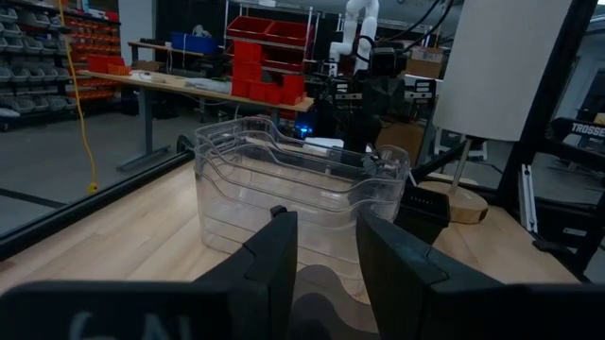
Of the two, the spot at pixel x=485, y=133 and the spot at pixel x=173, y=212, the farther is the spot at pixel x=485, y=133.
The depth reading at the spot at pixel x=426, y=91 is twenty-two inches.
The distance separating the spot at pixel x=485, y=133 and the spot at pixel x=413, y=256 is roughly twenty-three inches.
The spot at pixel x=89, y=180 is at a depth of ninety-five inches.
